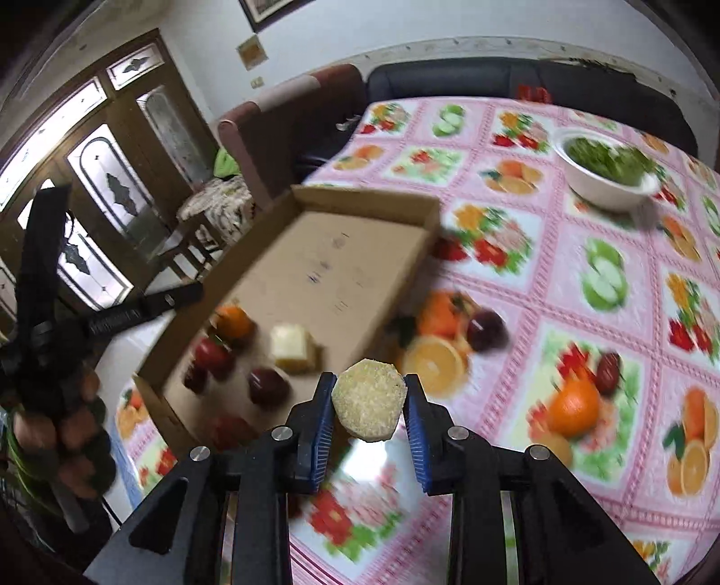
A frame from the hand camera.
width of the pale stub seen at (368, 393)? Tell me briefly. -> For the pale stub seen at (368, 393), the width is 0.028 metres.
